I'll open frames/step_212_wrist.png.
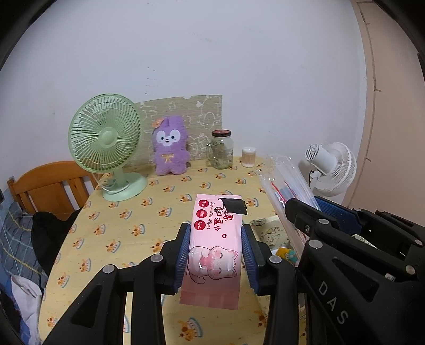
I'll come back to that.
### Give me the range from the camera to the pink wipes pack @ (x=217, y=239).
11.2 cm

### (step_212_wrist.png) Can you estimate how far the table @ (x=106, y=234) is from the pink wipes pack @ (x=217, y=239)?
35.7 cm

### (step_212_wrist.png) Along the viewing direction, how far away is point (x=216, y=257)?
10.3 cm

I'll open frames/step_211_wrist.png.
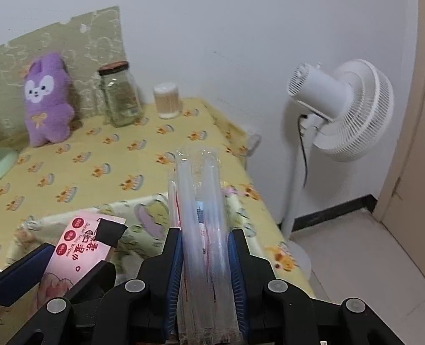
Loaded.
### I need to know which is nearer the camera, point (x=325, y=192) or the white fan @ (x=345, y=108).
the white fan @ (x=345, y=108)

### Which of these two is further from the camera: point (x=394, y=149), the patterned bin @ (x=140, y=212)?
point (x=394, y=149)

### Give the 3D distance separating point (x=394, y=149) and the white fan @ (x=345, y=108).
63.5 cm

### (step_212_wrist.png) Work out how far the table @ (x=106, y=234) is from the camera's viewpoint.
33.1 cm

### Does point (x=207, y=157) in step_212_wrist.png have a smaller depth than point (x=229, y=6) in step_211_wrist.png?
no

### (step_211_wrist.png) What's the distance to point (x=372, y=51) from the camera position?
69.9 cm

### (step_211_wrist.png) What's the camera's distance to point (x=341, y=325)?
6.2 cm

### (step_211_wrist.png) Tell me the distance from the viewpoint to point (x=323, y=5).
58.6 cm

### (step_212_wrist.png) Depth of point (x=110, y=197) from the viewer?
45.2 cm

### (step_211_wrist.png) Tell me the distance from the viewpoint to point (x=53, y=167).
43.8 cm

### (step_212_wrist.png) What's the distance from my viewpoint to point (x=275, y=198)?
14.0 cm

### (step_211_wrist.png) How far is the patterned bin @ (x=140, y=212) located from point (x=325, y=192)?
101.6 cm

